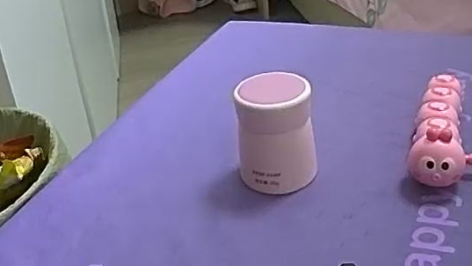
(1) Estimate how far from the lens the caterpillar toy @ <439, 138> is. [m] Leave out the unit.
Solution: 0.327
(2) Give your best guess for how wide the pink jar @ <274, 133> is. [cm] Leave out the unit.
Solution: 4.9
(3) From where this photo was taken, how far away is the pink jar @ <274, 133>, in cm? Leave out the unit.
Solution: 33.9
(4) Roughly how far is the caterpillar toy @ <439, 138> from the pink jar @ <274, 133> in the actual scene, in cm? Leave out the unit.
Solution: 10.7
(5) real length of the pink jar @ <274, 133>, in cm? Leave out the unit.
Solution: 8.3
